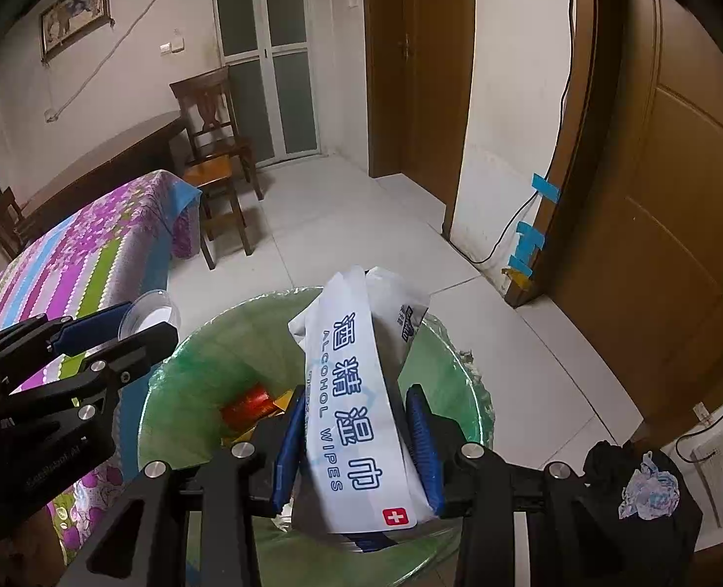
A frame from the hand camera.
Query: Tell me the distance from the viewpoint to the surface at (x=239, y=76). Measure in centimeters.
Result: That's 168.5 centimeters.
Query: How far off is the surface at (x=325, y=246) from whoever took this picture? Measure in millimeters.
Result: Depth: 1481 millimeters.
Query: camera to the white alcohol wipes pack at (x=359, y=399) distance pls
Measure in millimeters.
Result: I'd say 82 millimeters.
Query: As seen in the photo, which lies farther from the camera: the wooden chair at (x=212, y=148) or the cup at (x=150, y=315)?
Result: The wooden chair is the more distant one.
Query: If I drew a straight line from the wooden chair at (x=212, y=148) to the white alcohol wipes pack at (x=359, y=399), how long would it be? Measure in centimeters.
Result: It's about 222.6 centimeters.
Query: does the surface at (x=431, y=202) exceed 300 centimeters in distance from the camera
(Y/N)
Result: N
